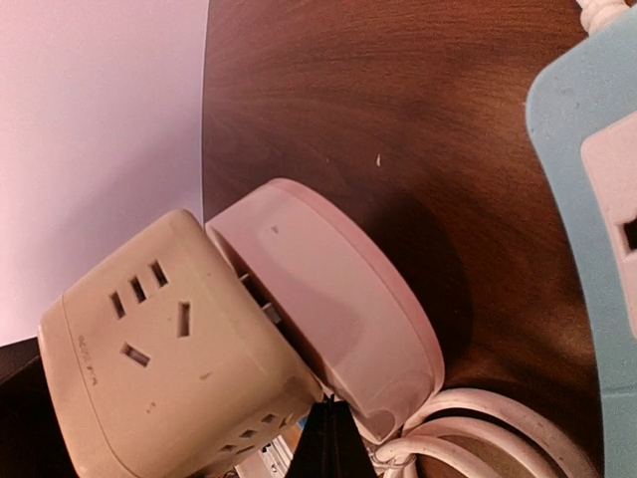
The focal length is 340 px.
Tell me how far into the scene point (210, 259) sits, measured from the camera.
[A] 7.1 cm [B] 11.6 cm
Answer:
A
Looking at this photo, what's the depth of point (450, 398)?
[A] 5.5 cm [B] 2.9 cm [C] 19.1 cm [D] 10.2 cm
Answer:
D
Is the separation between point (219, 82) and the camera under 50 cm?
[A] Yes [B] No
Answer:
A
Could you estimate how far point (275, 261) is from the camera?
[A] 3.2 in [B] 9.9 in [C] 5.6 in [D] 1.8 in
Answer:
A
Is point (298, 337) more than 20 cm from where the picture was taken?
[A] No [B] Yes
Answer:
A
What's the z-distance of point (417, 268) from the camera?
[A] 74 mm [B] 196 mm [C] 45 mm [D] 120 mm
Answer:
D
